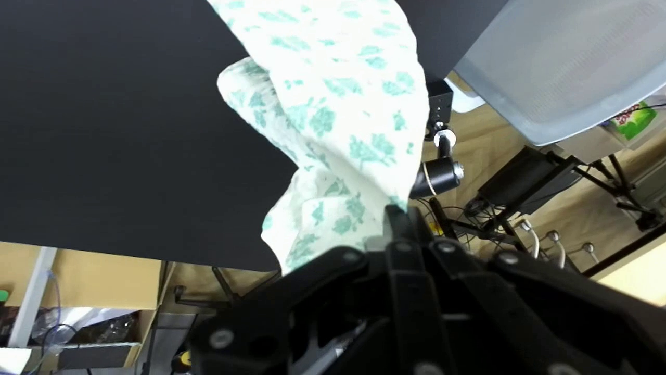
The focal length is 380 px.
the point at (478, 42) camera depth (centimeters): 74.2
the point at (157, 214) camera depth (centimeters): 69.9
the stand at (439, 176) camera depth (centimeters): 42.8
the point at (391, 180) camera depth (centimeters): 16.2
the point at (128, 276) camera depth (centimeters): 149.1
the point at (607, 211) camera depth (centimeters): 273.5
